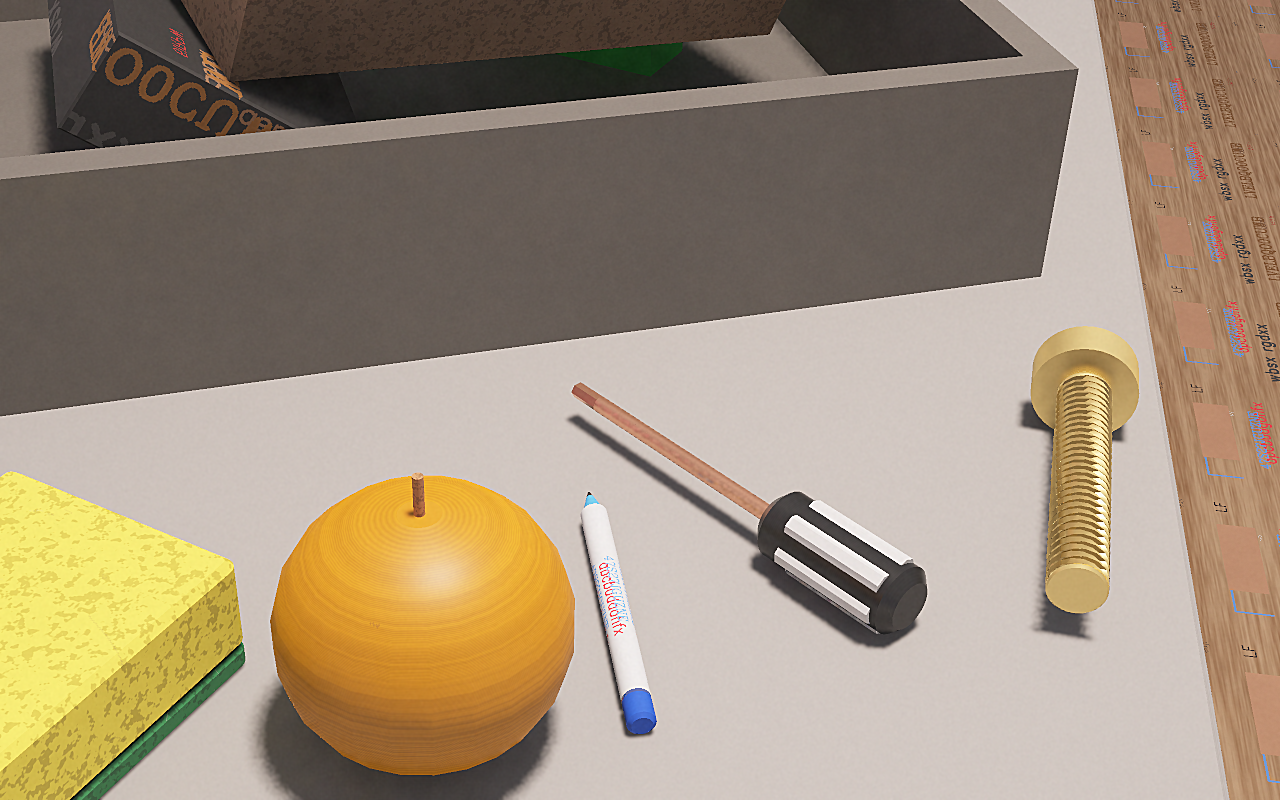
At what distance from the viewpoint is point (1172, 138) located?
255.5 cm

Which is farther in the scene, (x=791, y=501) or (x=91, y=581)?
(x=791, y=501)

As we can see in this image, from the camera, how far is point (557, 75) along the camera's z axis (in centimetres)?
71.6

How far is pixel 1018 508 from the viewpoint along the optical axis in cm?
49.7

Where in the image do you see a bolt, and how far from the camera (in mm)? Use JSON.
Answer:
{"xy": [1083, 421], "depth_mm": 494}

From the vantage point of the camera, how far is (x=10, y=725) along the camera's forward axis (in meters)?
0.372

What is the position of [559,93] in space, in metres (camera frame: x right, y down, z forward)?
(-0.031, -0.120, 0.702)

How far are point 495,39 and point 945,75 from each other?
15.4 centimetres

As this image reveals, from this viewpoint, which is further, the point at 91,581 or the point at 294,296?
the point at 294,296

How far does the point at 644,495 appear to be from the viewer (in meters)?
0.496

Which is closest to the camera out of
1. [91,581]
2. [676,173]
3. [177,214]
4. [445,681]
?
[445,681]

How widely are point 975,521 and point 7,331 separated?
27.4cm

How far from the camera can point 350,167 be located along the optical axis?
1.660 ft

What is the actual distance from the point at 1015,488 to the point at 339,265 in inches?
8.02

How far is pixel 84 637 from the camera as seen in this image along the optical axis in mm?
395

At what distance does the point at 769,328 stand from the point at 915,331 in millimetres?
46

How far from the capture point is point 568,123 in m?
0.518

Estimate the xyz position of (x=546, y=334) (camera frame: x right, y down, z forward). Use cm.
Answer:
(-2.9, -2.0, 55.7)
